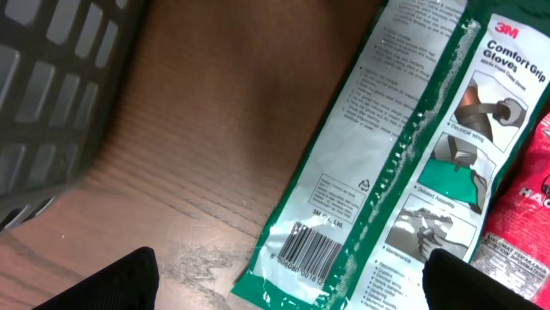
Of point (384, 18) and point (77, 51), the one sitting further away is point (384, 18).
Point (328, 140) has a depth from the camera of 22.6 cm.
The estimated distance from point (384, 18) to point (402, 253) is 16.5 cm.
